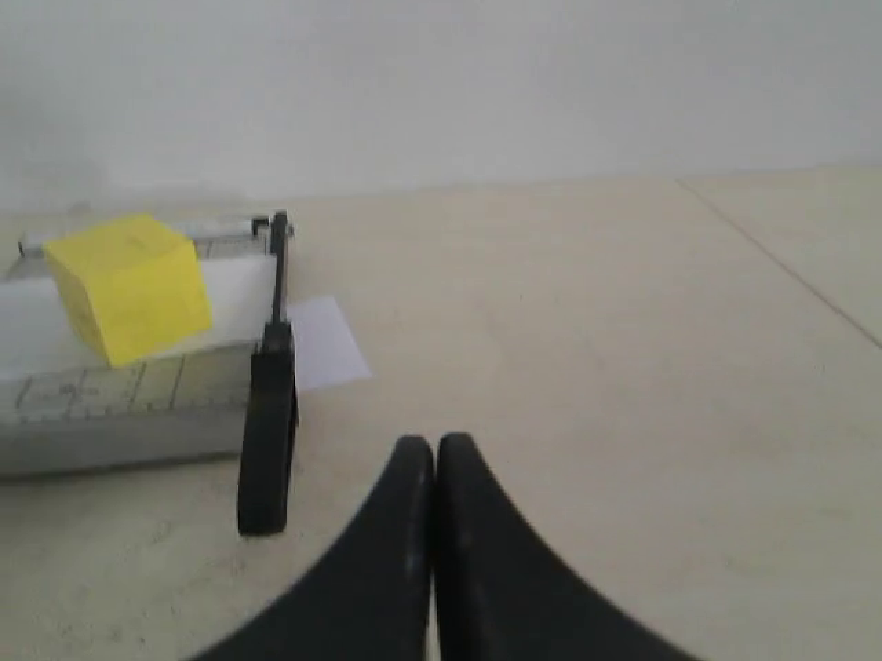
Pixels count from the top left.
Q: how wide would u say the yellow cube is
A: 8.1 centimetres.
